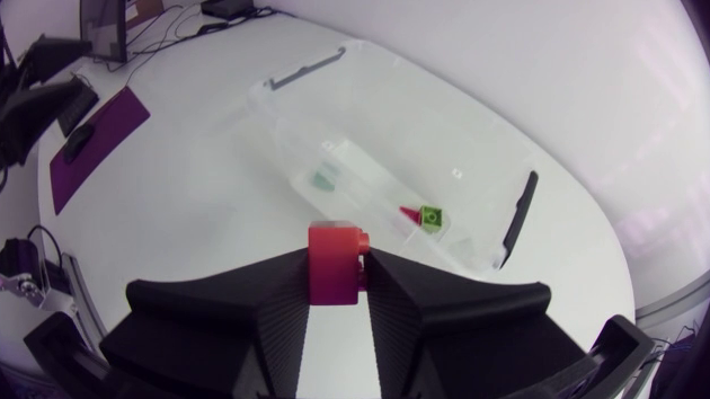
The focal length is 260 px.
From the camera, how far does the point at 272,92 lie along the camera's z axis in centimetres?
25.4

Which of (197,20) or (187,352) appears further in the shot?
(197,20)

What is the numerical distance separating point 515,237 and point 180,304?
0.214 meters

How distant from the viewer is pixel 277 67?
527 millimetres

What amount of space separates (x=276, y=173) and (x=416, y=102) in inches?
9.18

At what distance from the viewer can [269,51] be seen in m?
0.561

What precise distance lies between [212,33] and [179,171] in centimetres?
57.6

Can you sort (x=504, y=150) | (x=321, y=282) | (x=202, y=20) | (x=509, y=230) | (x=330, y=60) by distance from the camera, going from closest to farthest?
1. (x=321, y=282)
2. (x=509, y=230)
3. (x=504, y=150)
4. (x=330, y=60)
5. (x=202, y=20)

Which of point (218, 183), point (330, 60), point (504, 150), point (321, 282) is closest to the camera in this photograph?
point (321, 282)

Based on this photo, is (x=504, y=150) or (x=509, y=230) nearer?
(x=509, y=230)

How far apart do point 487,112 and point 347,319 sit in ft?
1.803

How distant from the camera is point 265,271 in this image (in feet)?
0.220

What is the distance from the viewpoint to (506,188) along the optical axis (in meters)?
0.269

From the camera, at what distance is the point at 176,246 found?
305 millimetres

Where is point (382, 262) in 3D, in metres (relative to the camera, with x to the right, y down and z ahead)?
(0.009, 0.020, 0.080)

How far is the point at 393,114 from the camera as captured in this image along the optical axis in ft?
1.111

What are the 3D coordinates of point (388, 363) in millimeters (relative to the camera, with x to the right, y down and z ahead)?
(10, 49, 65)

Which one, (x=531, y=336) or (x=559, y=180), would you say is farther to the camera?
(x=559, y=180)

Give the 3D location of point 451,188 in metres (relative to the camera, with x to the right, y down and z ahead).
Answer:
(0.139, -0.014, 0.352)

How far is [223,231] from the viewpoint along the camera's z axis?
1.080ft

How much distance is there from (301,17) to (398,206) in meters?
0.732

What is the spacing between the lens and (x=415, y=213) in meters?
0.362

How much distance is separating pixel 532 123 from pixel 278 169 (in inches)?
23.41
